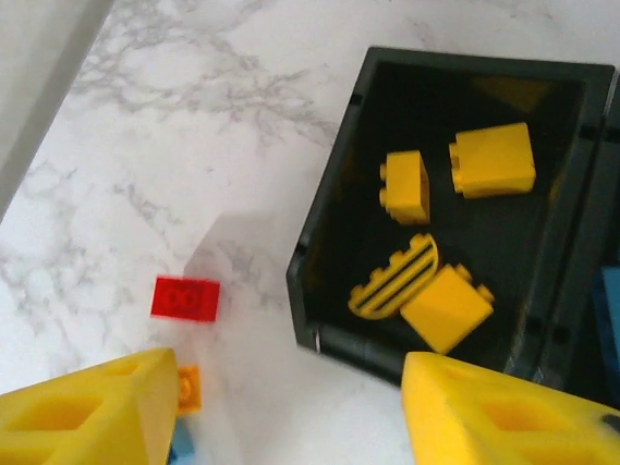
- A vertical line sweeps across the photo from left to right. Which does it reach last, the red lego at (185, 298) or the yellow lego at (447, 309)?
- the yellow lego
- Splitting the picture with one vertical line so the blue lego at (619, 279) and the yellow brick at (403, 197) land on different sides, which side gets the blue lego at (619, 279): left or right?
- right
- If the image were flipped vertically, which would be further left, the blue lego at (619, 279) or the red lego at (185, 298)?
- the red lego
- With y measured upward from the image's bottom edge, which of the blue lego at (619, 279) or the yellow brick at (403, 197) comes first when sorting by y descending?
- the yellow brick
